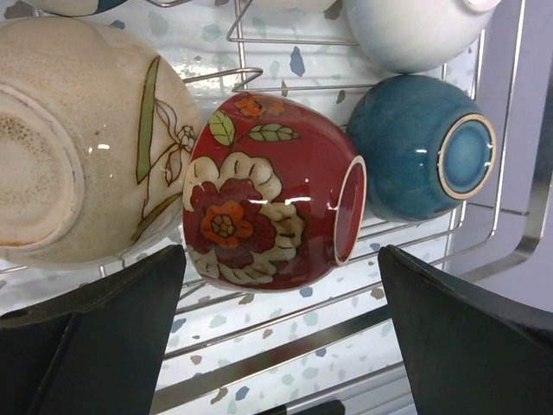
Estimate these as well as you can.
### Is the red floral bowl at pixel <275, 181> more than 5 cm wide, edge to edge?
Yes

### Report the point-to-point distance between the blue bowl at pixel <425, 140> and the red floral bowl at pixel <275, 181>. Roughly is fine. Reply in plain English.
Around 13 cm.

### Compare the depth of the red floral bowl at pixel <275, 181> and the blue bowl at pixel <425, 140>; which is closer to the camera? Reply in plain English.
Closer: the red floral bowl

